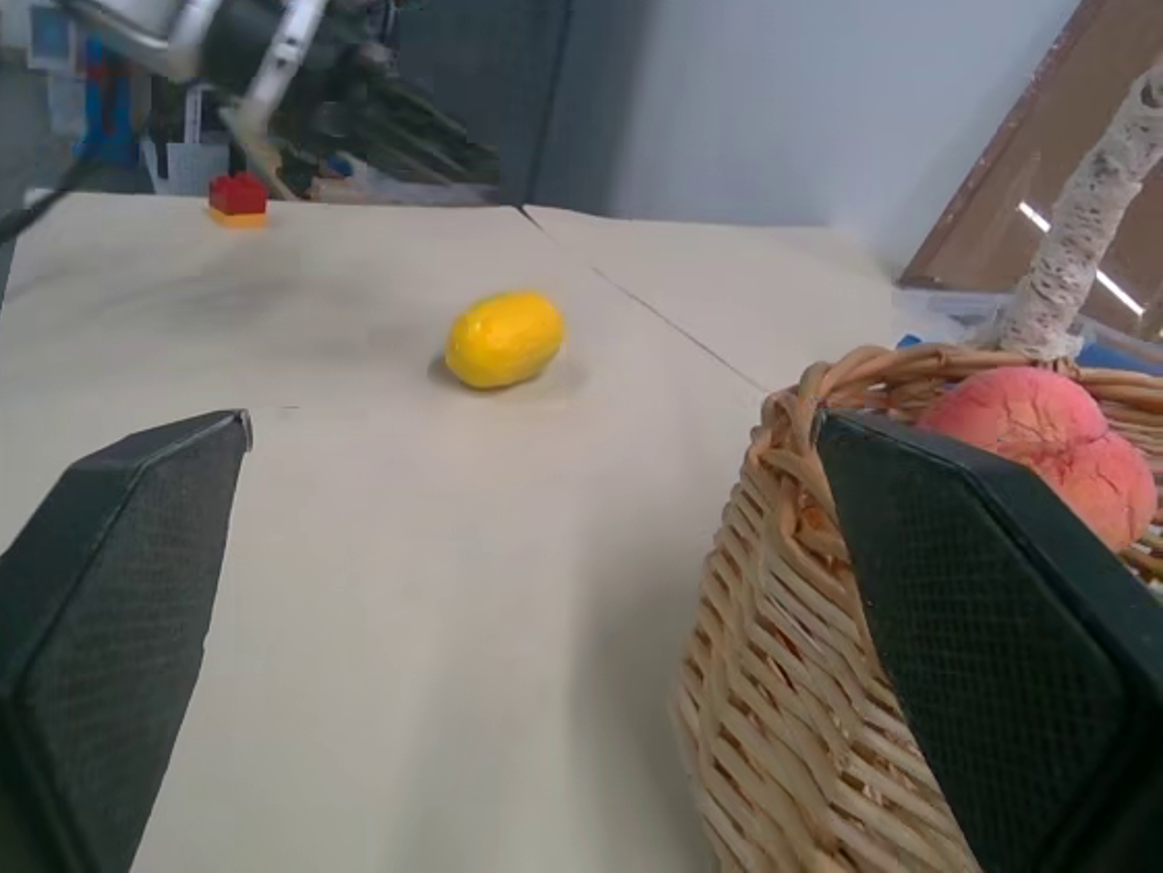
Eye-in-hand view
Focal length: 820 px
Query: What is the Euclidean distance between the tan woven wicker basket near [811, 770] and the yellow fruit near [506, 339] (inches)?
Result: 10.0 inches.
